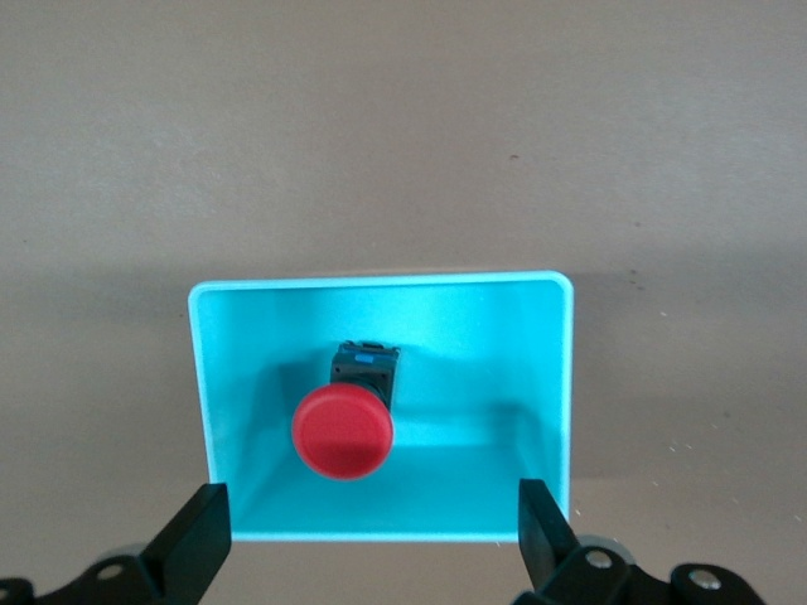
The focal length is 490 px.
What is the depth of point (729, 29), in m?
0.220
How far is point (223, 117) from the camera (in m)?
0.241
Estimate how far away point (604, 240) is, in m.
0.240
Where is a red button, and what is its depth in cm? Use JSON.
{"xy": [343, 422], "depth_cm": 18.4}
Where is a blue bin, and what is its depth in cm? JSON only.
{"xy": [483, 381], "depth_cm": 25.6}
